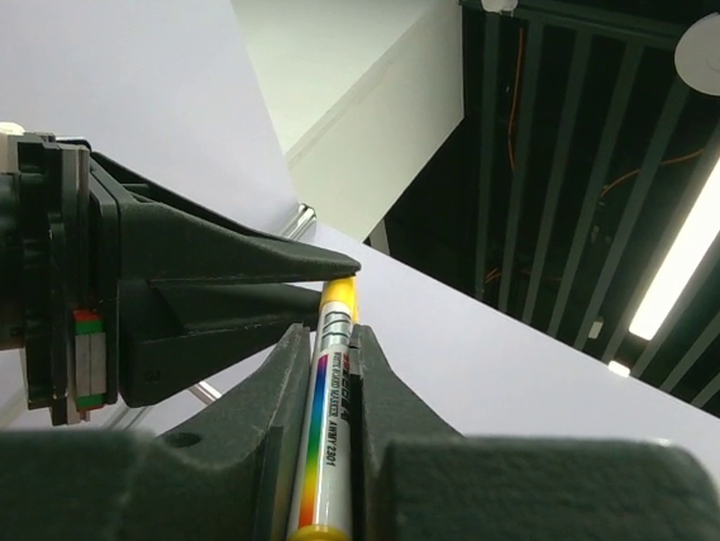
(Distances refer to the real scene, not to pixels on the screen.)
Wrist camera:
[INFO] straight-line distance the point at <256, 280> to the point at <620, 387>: 30.0 inches
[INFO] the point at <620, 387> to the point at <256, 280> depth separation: 24.5 inches
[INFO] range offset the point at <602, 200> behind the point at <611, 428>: 55.1 inches
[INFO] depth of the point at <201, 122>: 29.2 inches
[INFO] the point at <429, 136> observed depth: 76.1 inches
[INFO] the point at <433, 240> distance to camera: 120.3 inches
